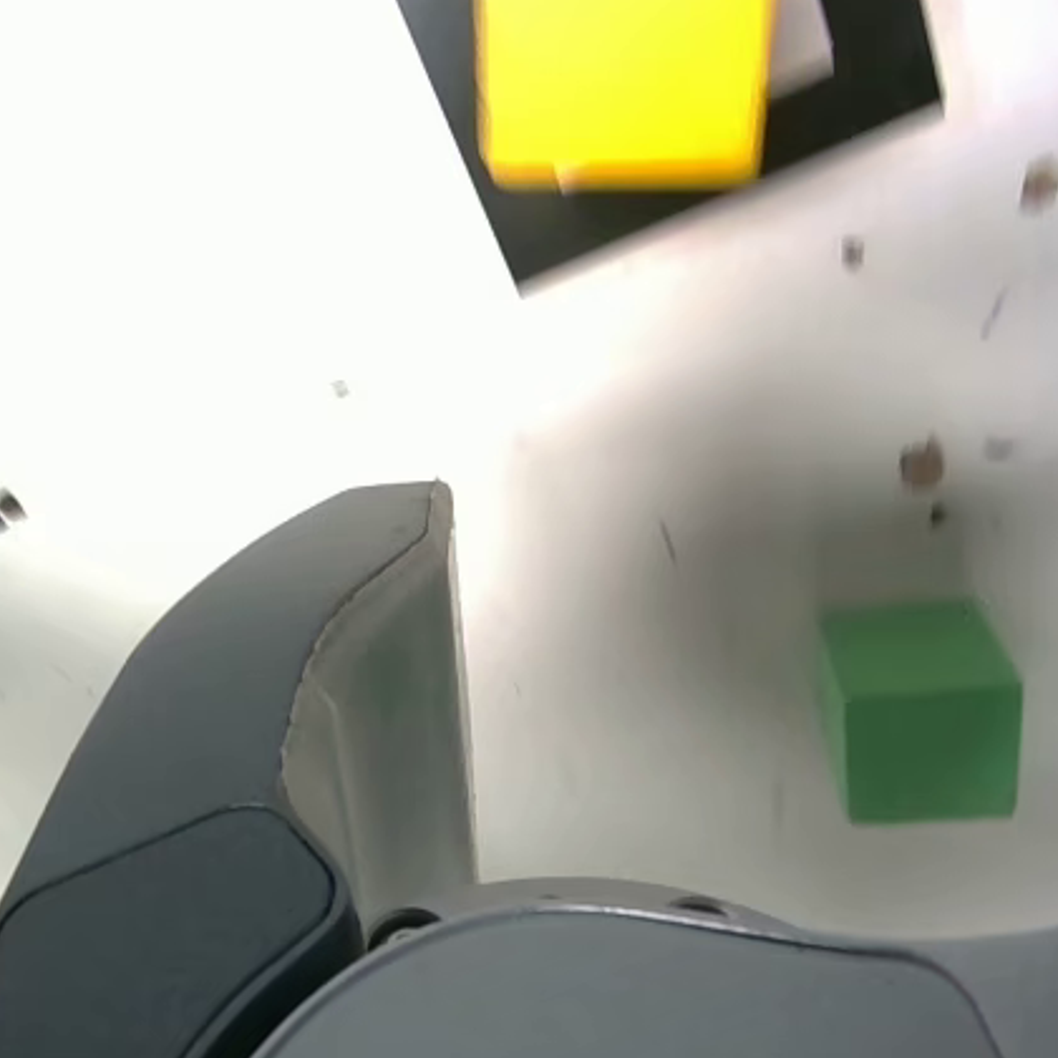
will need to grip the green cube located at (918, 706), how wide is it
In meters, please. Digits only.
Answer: 0.039
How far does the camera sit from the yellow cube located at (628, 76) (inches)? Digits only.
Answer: 5.5
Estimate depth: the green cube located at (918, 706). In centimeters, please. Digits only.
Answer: 23.0
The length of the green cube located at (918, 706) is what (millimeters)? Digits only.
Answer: 56
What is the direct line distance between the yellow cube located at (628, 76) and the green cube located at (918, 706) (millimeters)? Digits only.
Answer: 161
